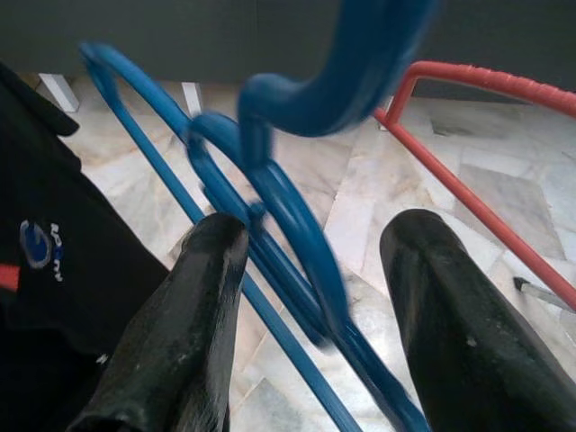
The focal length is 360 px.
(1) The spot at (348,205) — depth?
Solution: The depth is 95.9 cm.
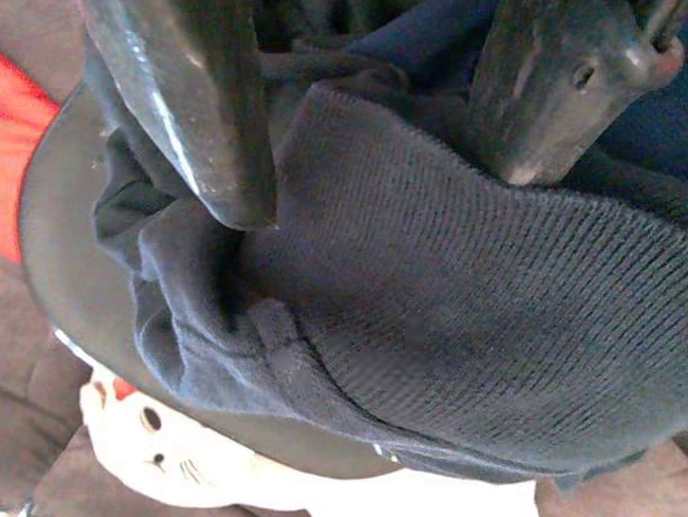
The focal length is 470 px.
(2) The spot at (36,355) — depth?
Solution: The depth is 70.5 cm.
